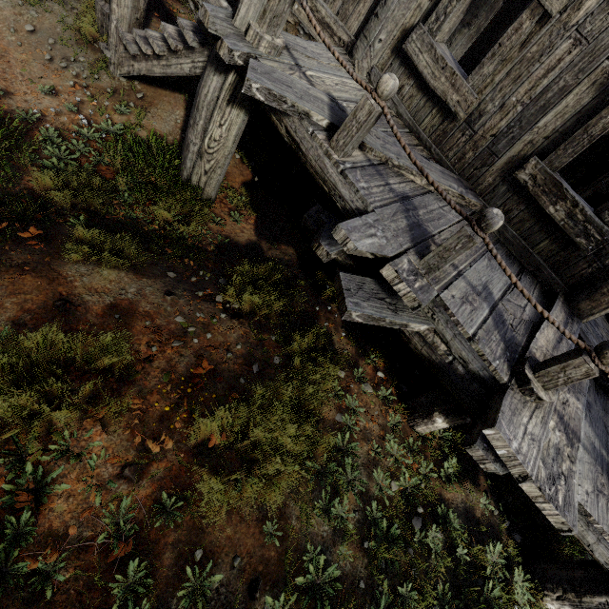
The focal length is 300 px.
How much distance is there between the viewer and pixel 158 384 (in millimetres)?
2633

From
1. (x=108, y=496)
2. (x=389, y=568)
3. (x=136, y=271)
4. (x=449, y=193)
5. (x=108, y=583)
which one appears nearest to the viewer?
(x=108, y=583)

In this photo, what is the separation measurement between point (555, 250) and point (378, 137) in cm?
286

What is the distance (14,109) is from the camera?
4.30 meters

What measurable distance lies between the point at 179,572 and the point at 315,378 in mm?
1879

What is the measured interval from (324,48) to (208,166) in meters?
2.38

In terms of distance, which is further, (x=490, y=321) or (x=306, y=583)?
(x=490, y=321)

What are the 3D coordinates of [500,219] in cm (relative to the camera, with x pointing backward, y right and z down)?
(-253, 162, -71)

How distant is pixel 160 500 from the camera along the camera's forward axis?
223cm

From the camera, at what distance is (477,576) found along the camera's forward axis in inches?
120

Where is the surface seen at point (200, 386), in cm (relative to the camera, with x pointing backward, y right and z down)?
(-286, -98, 77)

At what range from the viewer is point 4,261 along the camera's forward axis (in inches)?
107

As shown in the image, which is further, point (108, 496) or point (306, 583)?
point (306, 583)

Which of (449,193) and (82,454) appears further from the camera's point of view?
(449,193)

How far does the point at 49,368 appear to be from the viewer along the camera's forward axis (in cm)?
235

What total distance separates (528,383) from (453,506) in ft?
5.90

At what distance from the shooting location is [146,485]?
224 cm

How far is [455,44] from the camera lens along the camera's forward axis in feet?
19.2

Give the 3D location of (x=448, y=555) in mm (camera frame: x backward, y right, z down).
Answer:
(-3184, 1507, 2621)

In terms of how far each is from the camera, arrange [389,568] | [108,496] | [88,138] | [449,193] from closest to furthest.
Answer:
[108,496]
[389,568]
[449,193]
[88,138]

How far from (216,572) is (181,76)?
554 centimetres

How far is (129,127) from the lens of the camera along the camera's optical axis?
4953 millimetres

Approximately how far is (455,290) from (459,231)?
0.68 m
